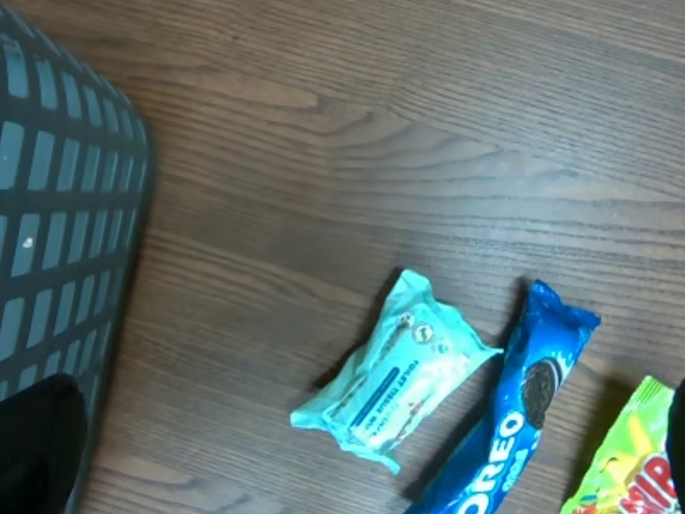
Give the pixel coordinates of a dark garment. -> dark garment not found
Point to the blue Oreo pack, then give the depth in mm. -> (520, 412), 340 mm
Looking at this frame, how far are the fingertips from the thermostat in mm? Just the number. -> no thermostat visible
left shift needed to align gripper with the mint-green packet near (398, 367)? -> no
